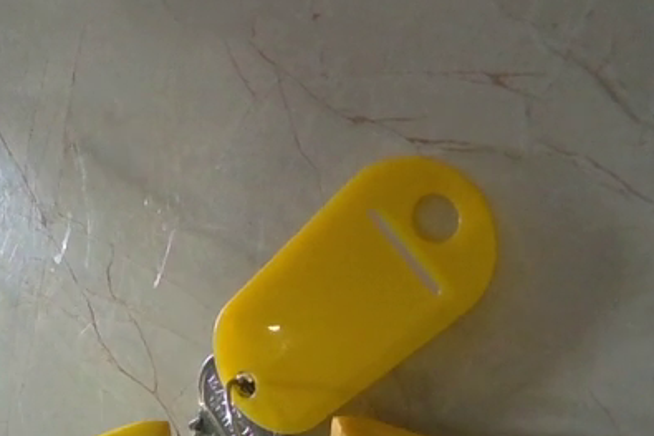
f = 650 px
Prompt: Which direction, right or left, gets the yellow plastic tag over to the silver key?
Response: left

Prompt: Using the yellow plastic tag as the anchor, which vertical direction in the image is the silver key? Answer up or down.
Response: down

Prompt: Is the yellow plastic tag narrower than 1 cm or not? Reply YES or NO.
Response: NO

